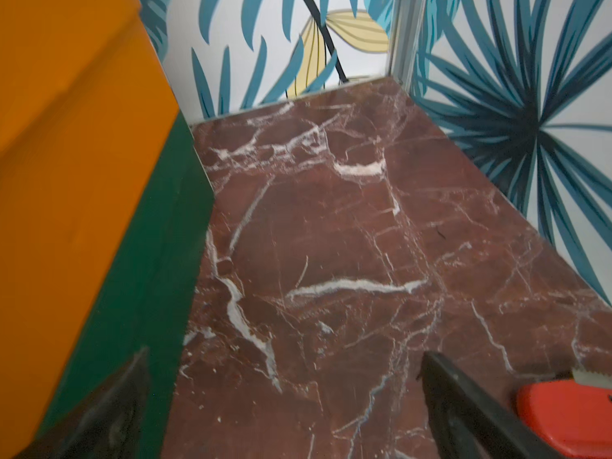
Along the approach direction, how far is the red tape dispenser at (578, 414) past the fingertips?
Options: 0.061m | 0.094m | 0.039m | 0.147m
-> 0.039m
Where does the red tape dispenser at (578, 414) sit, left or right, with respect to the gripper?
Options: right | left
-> right
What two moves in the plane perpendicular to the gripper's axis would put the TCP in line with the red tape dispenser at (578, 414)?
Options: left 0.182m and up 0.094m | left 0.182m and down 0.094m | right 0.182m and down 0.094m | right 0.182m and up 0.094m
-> right 0.182m and down 0.094m
